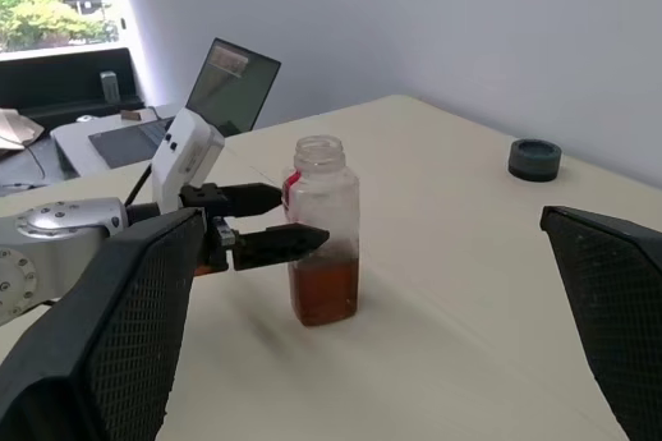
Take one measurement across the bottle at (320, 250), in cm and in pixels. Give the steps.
Physical size ≈ 15.6 cm
Edges: (320, 136), (320, 325)
Size in the image = 325 - 136 = 189 px
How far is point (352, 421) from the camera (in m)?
0.335
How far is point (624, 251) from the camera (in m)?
0.076
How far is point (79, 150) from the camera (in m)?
0.916
